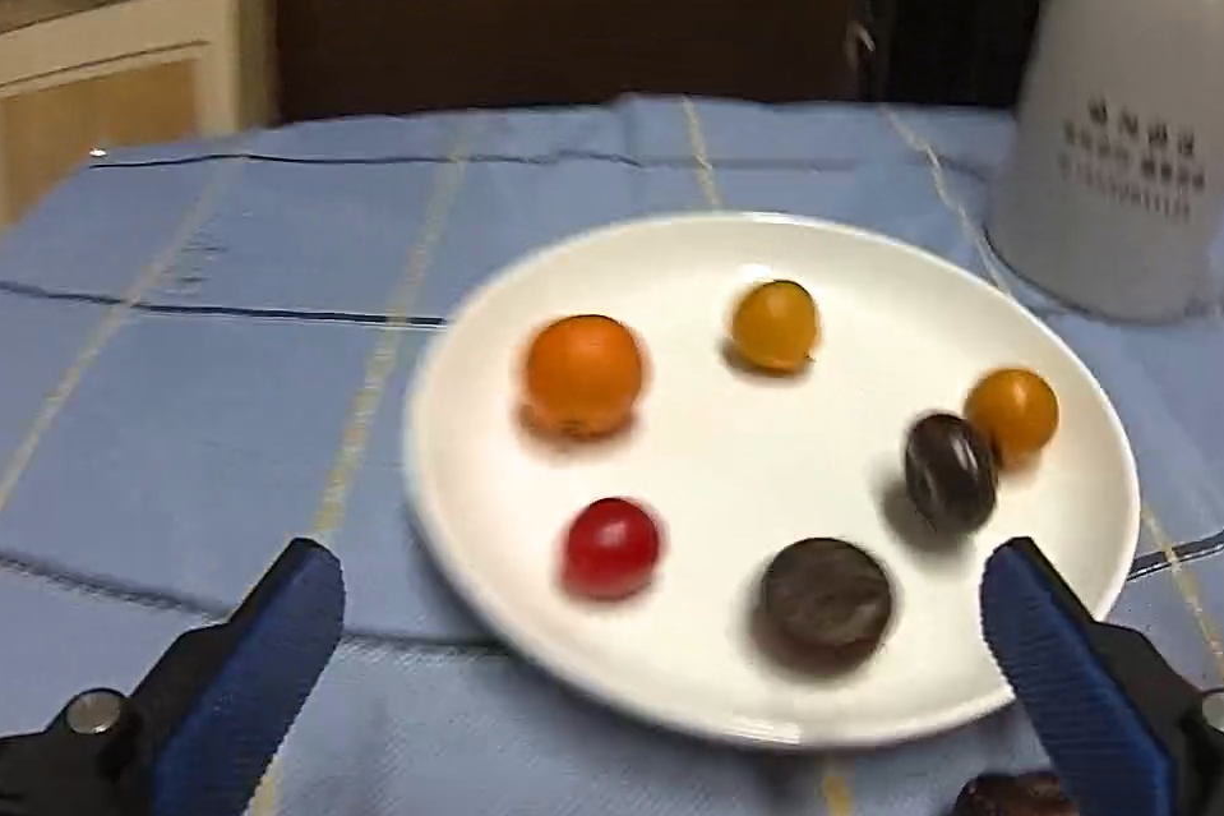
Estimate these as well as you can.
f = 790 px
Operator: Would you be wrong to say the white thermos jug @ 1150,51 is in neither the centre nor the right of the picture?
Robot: yes
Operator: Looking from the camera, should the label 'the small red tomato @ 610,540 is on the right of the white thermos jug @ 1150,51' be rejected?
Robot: yes
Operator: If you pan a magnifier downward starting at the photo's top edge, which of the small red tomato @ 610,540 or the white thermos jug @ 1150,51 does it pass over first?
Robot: the white thermos jug
